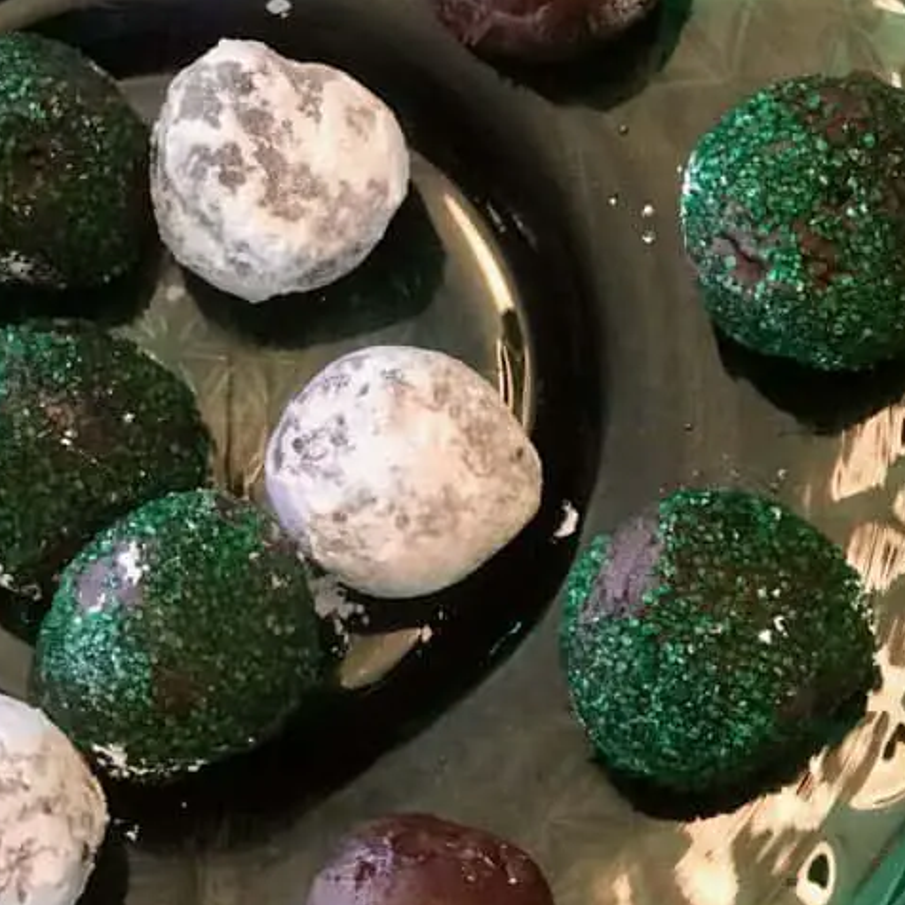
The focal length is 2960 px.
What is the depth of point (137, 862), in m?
0.305
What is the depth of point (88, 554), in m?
0.297
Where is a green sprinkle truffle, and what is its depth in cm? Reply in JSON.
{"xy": [712, 641], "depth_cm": 29.1}
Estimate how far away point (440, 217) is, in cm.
32.4
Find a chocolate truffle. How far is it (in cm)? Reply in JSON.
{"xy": [833, 223], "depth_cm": 29.7}
